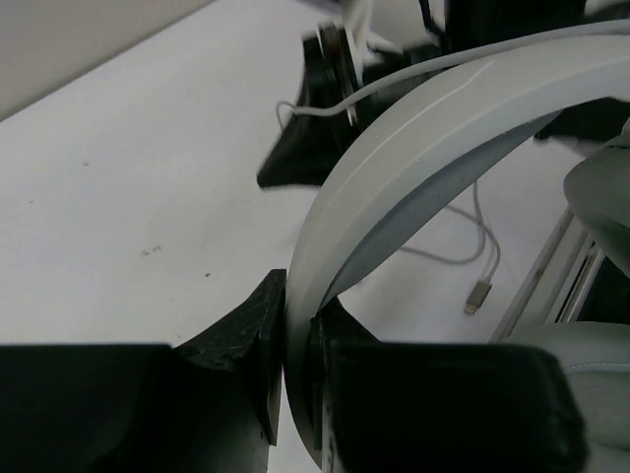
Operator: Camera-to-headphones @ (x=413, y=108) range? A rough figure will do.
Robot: around 89 millimeters
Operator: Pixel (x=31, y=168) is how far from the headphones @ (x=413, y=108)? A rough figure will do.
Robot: around 585 millimeters
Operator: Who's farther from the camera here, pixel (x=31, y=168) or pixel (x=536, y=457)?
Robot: pixel (x=31, y=168)
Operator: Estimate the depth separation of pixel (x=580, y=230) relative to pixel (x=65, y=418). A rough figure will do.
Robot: around 514 millimeters
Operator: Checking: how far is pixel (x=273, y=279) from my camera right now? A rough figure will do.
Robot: around 122 millimeters
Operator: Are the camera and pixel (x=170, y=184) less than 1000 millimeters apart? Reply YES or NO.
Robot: YES
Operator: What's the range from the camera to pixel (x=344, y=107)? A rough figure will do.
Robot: around 232 millimeters
